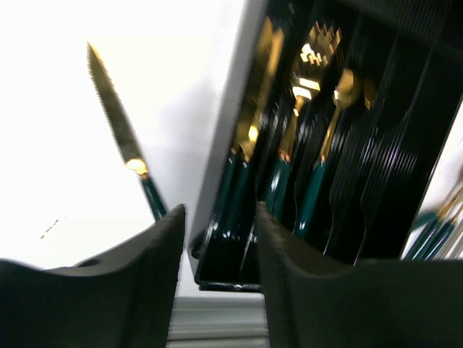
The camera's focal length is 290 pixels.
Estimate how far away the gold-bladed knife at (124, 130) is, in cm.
22.9
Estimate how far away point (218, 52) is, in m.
0.240
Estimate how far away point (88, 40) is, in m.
0.211
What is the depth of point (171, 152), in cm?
25.1
